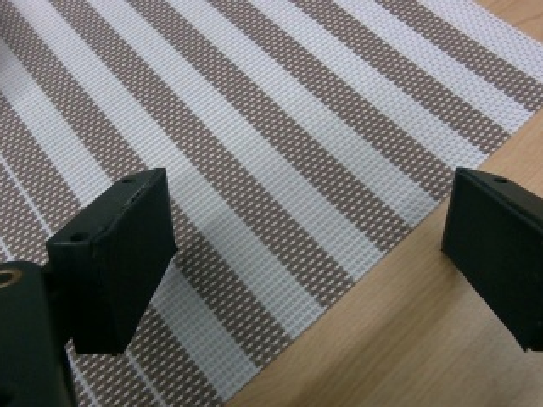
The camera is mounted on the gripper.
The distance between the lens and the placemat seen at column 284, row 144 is 11.8 cm.
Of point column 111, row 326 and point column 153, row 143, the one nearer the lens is point column 111, row 326.
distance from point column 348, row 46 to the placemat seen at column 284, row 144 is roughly 4.6 cm
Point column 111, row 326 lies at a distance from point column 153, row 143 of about 6.9 cm.
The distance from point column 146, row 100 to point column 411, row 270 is 10.2 cm.
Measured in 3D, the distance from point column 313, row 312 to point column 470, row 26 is 11.5 cm.
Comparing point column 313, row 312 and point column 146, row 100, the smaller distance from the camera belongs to point column 313, row 312.
